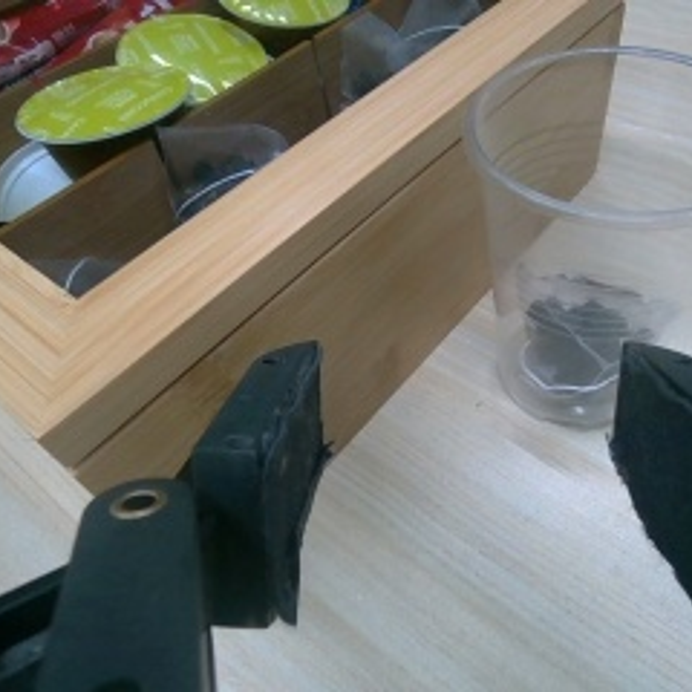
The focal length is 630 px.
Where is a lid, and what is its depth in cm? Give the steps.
Location: (108, 102)
Endpoints: (17, 124), (185, 82)
Size in pixels = sqrt((185 - 17)**2 + (124 - 82)**2) = 173 px
Real size ~ 5.1 cm
Distance = focal length * real size / size in pixels = 630 * 5.1 / 173 = 18.6 cm
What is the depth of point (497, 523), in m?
0.182
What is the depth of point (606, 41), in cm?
22.4
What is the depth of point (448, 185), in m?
0.181
